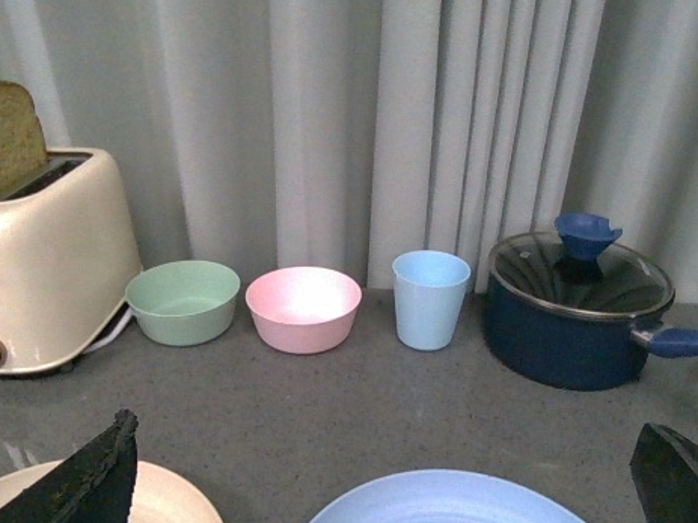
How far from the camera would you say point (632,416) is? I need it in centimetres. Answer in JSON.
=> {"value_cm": 51.6}
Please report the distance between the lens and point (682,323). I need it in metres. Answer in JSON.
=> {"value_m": 0.657}
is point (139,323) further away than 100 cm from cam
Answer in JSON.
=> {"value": false}
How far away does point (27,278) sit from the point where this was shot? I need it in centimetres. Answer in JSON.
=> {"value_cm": 49.3}
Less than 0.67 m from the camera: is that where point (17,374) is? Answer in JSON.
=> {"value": true}
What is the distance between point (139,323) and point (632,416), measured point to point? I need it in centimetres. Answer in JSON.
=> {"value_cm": 47.0}
